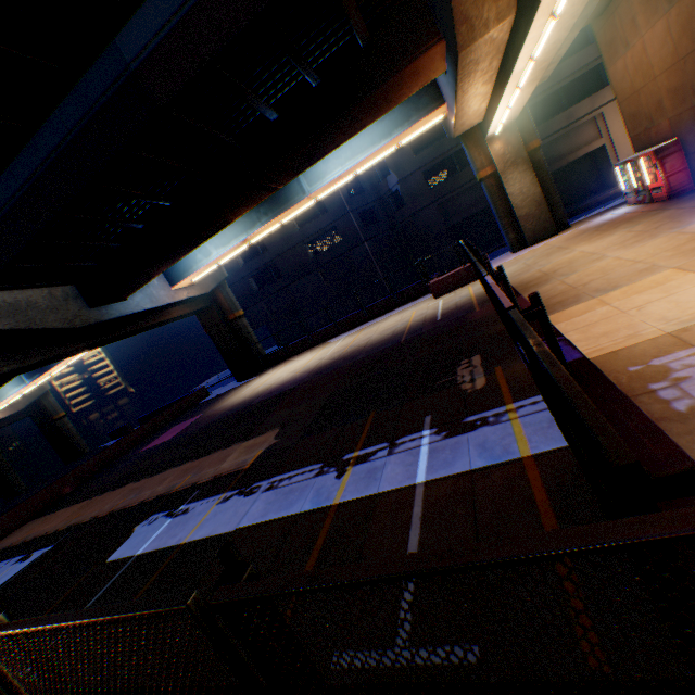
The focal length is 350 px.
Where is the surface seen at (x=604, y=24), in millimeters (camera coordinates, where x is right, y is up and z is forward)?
(10399, 13081, 14070)

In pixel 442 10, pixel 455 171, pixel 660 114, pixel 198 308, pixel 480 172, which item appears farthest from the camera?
pixel 455 171

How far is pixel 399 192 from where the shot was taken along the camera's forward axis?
3197cm

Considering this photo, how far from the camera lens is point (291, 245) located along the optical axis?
3478cm

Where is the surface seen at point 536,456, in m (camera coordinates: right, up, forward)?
(2.42, -1.39, 4.44)

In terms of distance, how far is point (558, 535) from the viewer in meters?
0.97

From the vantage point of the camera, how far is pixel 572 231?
1739cm

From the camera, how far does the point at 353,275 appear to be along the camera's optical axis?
34031mm

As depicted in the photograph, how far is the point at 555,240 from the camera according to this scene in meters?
17.5

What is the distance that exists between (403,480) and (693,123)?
52.7ft

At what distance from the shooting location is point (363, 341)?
703 inches

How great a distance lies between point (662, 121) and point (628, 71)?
8.66 feet

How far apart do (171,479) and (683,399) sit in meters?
13.1

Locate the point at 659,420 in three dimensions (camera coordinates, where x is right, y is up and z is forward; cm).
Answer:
(361, -85, 402)

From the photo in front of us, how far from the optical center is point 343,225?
3278 cm

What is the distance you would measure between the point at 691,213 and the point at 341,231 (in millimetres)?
25902

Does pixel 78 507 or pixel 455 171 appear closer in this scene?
pixel 78 507

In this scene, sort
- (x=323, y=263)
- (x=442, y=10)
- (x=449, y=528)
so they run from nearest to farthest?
(x=449, y=528), (x=442, y=10), (x=323, y=263)

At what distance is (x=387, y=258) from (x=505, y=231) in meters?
15.0

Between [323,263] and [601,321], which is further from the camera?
[323,263]

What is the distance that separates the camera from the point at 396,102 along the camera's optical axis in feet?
39.4

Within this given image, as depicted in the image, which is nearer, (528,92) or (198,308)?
(528,92)

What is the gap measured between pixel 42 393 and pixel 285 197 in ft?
117
